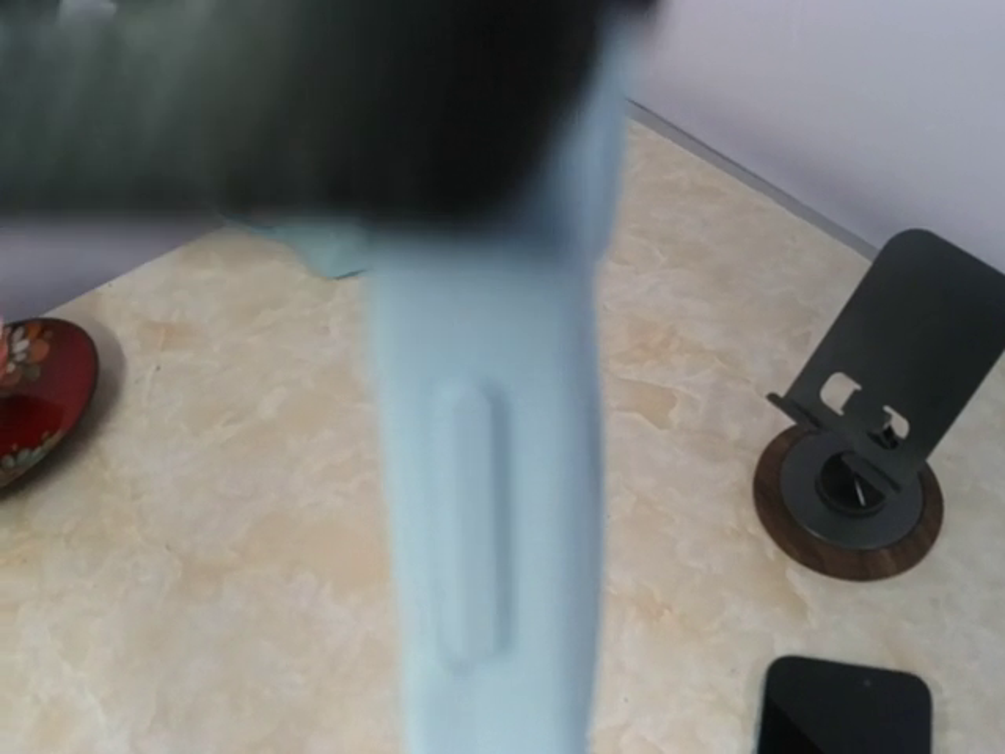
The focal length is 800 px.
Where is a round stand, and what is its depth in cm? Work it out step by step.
Position in the image: (822, 514)
Endpoints: (754, 480), (935, 539)
Size in pixels = √((935 − 754)² + (539 − 480)²) = 190 px
Actual size ≈ 9.1 cm
Depth = focal length × actual size ÷ size in pixels = 800 × 9.1 ÷ 190 = 38.3 cm
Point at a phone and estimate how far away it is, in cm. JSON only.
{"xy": [825, 707], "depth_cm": 29.5}
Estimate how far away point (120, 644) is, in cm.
35.6
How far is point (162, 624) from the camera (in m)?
0.362
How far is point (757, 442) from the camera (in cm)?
40.1
